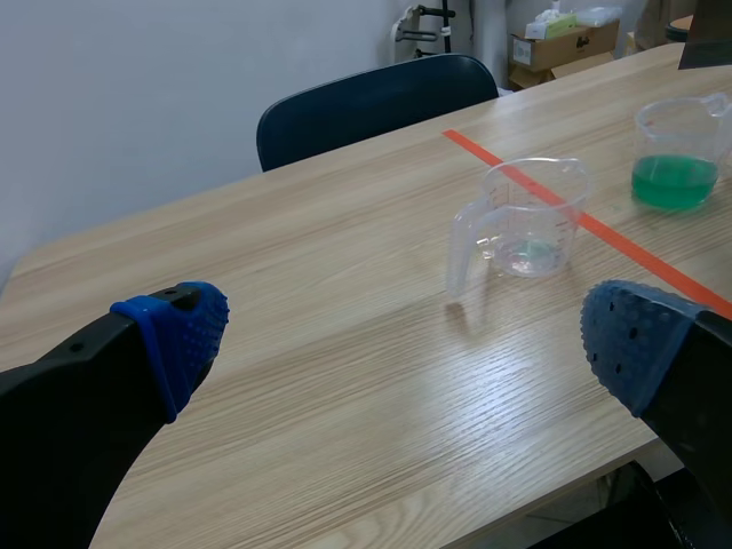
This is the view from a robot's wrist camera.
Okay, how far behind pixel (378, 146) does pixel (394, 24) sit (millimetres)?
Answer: 1483 millimetres
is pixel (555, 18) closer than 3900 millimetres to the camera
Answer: Yes
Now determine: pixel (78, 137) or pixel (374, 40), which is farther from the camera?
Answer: Pixel (374, 40)
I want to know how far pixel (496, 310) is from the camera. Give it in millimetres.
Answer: 403 millimetres
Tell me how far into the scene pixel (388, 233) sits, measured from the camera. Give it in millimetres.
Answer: 524 millimetres
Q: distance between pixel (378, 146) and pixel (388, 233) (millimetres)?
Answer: 242 millimetres
